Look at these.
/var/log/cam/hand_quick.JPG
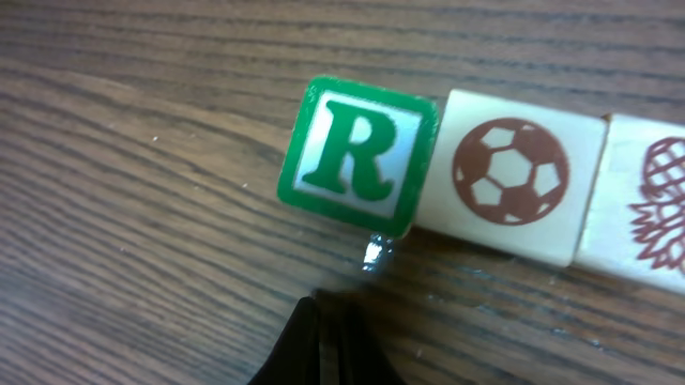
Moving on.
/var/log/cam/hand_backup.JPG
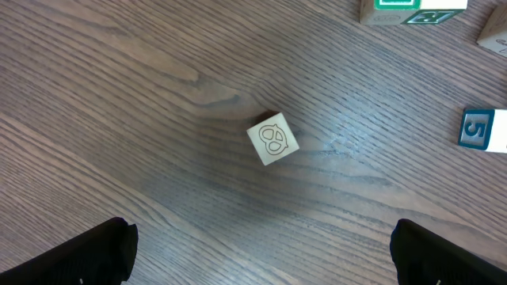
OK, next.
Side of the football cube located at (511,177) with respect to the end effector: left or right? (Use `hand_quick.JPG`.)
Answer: Right.
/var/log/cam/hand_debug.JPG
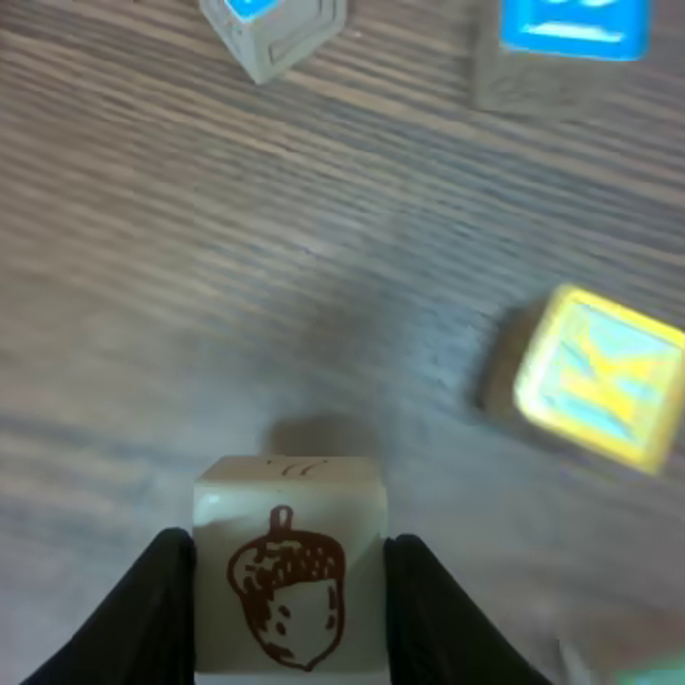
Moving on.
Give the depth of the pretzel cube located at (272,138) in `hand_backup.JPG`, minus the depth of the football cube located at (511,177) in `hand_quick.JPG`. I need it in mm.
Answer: 123 mm.
